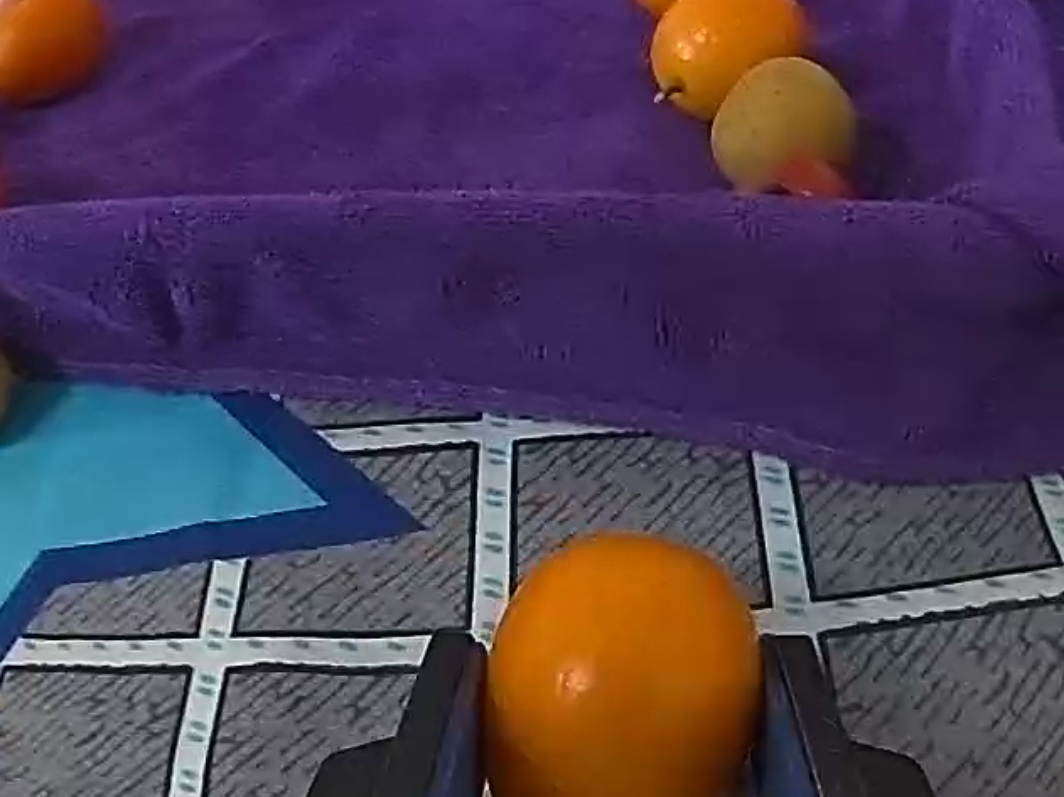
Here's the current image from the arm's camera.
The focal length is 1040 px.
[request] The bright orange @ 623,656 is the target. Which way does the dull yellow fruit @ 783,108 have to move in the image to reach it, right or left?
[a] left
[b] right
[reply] [a]
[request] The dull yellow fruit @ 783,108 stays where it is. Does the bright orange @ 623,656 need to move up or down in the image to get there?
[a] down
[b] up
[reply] [b]
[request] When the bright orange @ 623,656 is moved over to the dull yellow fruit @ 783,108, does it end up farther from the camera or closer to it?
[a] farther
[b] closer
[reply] [a]
